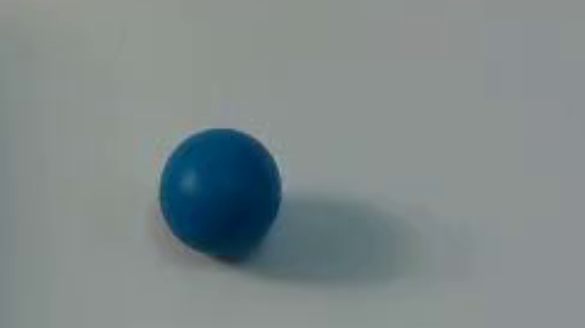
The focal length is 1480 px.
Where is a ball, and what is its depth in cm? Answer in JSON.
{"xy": [219, 190], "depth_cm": 47.5}
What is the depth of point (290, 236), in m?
0.51
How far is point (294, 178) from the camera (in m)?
0.53
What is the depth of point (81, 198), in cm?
51.8
